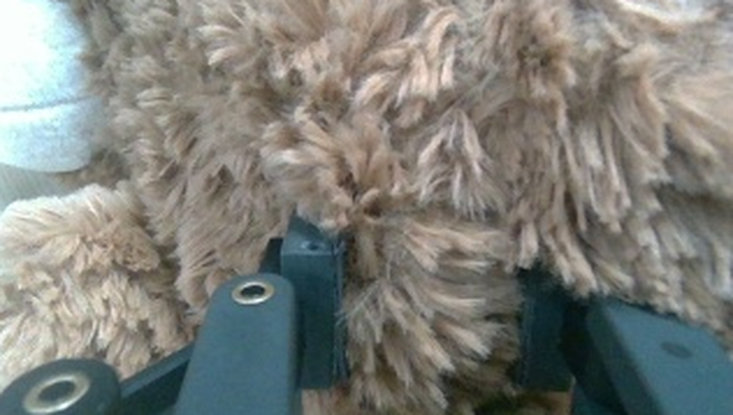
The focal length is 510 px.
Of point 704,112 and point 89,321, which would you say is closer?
point 704,112

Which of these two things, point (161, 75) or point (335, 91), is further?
point (161, 75)

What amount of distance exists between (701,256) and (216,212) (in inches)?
3.30

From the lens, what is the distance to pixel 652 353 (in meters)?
0.061

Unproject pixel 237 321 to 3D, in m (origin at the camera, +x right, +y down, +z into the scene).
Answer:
(-0.017, 0.015, 0.066)

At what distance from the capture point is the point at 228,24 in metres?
0.086

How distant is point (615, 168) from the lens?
0.220 ft

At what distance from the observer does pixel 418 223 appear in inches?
3.04

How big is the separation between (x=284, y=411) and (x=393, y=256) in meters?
0.033

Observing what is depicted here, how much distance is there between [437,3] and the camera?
0.073 metres

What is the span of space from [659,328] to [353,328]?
4.4 cm

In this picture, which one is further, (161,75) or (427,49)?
(161,75)

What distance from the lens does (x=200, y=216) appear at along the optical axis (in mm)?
108

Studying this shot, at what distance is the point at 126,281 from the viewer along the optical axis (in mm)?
126

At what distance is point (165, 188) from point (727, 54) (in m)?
0.110

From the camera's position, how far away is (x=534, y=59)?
0.069m

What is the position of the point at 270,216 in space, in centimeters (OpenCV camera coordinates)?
(-1.8, 0.2, 9.3)

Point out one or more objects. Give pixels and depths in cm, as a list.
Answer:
- brown teddy bear (483, 137): 7.4 cm
